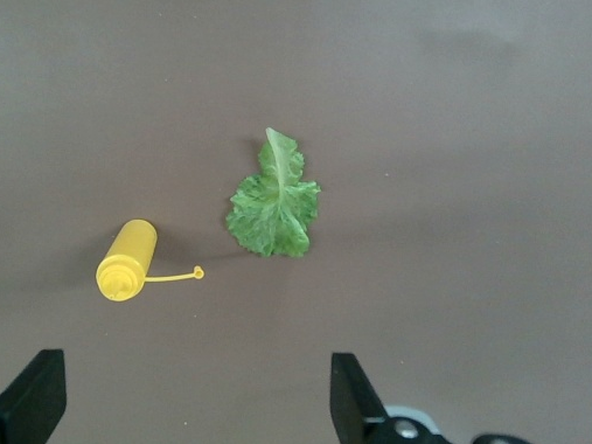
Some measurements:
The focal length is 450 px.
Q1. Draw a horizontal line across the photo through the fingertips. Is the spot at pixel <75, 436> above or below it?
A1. In the photo, the spot at pixel <75, 436> is below the fingertips.

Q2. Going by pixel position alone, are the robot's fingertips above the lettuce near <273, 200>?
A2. No.

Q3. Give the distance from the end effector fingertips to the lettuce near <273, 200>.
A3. Distance from the claw tips to the lettuce near <273, 200> is estimated at 414 mm.

